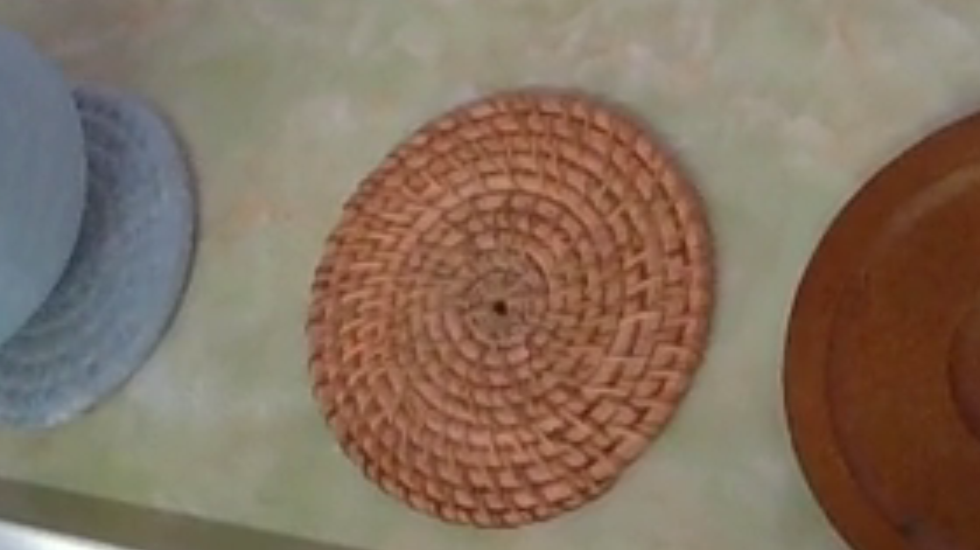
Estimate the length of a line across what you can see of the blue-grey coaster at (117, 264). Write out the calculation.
True size ≈ 9.8 cm
Edge pixels: (11, 424), (166, 122)
Size in the image = √((166 − 11)² + (424 − 122)²) = 339 px
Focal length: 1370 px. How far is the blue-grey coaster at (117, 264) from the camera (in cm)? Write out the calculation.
Depth = focal length × true size / size in the image = 1370 × 9.8 / 339 = 39.6 cm
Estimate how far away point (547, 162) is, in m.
0.334
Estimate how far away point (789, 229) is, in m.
0.308
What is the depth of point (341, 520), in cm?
34.6
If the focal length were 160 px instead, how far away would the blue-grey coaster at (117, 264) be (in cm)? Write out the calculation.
Depth = focal length × true size / size in the image = 160 × 9.8 / 339 = 4.6 cm
